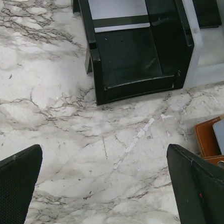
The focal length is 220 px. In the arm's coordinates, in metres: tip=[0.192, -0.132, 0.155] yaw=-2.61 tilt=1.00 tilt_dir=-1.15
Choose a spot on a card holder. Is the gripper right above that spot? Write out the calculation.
Card holder: at (206, 137)
Where the gripper would land: (89, 148)
Gap right in the image ≈ 0.153 m
Gap up in the image ≈ 0.014 m
Image right, in the arm's axes = (cos(yaw), sin(yaw)) = (cos(-2.61), sin(-2.61)) = (-0.862, -0.507)
Image up, in the arm's axes = (-sin(yaw), cos(yaw)) = (0.507, -0.862)
Move = gap right * image right + gap up * image up = 0.153 * (-0.862, -0.507) + 0.014 * (0.507, -0.862) = (-0.125, -0.090) m
Target = tip + move = (0.192, -0.132) + (-0.125, -0.090) = (0.067, -0.222) m
Distance to move = sqrt((-0.125)^2 + (-0.090)^2) = 0.154 m
Lined up (within 0.02 m)? 0.154 >= 0.02, so no
